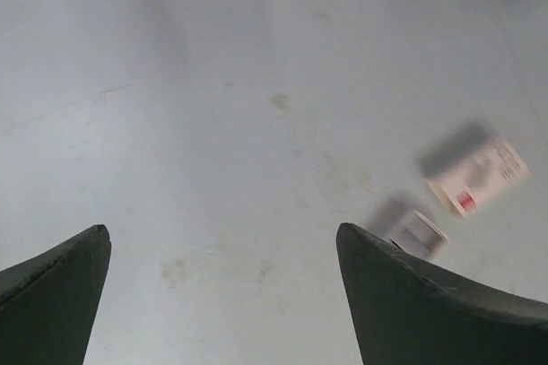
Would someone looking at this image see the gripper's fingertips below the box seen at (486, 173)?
yes

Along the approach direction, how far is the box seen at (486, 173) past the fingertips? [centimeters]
8.9 centimeters

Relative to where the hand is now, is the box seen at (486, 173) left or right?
right

